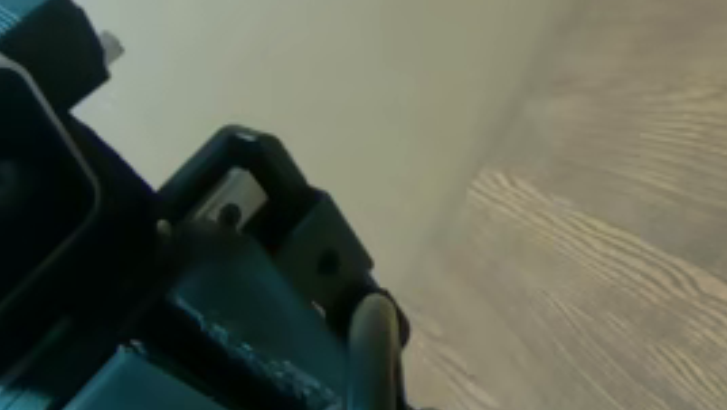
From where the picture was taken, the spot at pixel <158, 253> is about 7.5 in away.
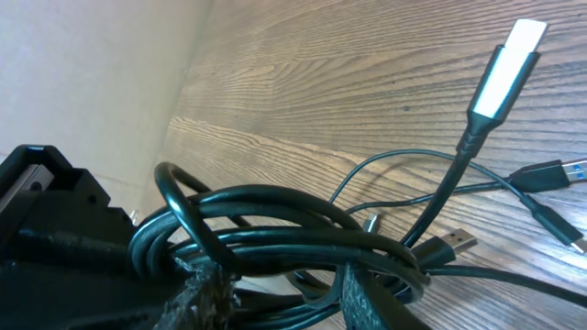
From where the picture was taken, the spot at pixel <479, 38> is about 10.1 in away.
